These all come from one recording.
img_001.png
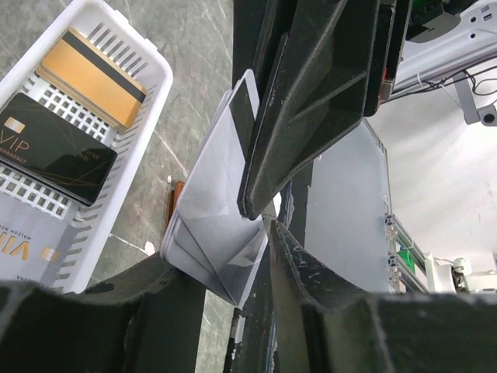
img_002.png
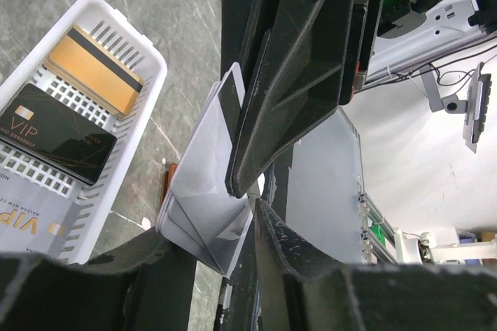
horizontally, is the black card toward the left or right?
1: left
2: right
1: left
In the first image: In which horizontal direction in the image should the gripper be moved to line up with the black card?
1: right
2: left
2: left
